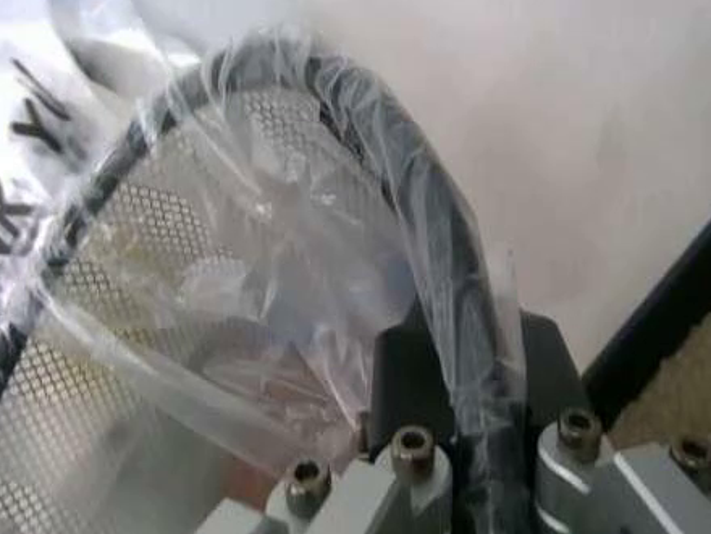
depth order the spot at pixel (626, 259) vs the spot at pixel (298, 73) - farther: The spot at pixel (626, 259).
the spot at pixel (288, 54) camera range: 13.6 centimeters.
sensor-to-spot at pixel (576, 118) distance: 40.3 centimeters.
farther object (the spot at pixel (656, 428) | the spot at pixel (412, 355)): The spot at pixel (656, 428).
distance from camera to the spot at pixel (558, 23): 38.9 centimeters.
